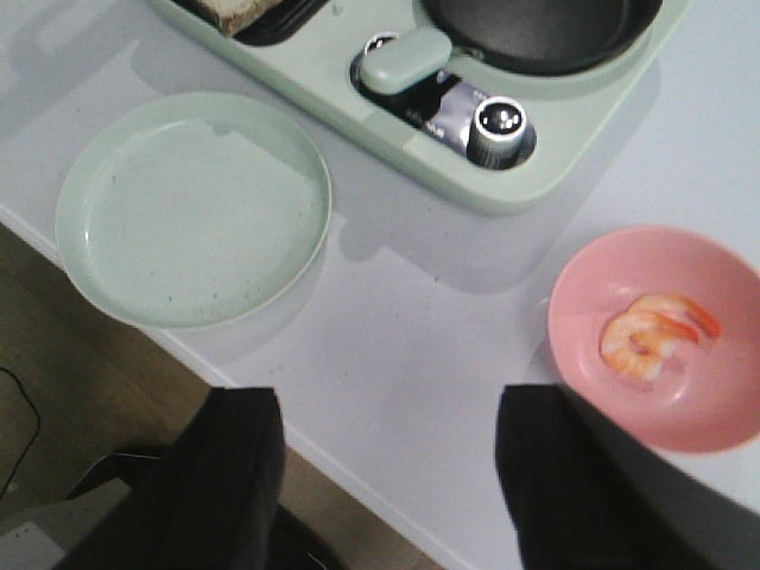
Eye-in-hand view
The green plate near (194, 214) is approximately 18.4 cm in width.
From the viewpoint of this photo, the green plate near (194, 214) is 41.6 cm away.
